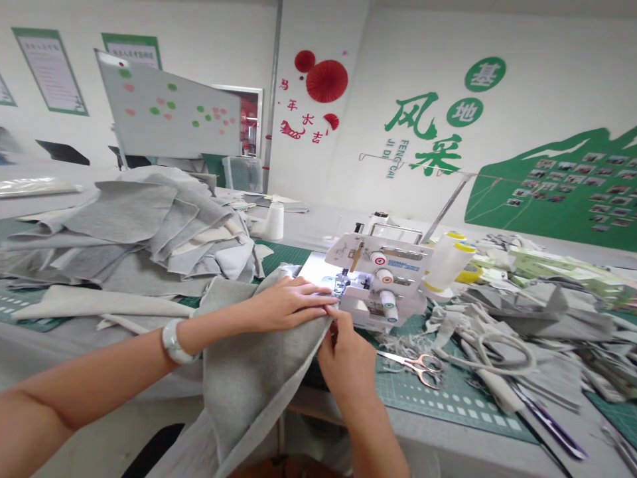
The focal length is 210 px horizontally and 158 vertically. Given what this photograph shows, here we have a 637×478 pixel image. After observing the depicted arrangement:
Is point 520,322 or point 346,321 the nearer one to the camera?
point 346,321

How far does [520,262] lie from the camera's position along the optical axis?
75.9 cm

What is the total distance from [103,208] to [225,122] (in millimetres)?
2903

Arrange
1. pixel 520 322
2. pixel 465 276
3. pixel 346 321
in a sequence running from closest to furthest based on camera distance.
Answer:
pixel 346 321
pixel 520 322
pixel 465 276

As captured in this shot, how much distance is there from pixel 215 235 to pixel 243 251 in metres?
0.087

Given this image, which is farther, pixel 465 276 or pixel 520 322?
pixel 465 276

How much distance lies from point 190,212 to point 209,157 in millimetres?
2754

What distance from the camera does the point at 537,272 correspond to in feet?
2.316

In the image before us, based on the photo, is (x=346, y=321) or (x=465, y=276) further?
(x=465, y=276)

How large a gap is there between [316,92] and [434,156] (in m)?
1.799

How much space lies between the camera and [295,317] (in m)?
0.281

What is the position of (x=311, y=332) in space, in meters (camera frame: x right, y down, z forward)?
(-0.010, 0.176, 0.295)

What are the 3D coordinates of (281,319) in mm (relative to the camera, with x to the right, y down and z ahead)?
(-48, 139, 269)

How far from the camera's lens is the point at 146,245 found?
44.6 centimetres

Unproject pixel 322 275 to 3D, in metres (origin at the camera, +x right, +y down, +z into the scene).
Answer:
(0.008, 0.096, 0.415)

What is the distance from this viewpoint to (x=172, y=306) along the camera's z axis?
1.267ft

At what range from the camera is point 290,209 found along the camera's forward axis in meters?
1.121

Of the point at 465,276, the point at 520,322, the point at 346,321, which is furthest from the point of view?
the point at 465,276

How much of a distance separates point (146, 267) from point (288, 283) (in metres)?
0.371

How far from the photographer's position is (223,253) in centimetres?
50.9

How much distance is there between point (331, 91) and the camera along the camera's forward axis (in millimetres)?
2181

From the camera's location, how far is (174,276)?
18.03 inches

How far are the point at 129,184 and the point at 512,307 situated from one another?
0.933 meters
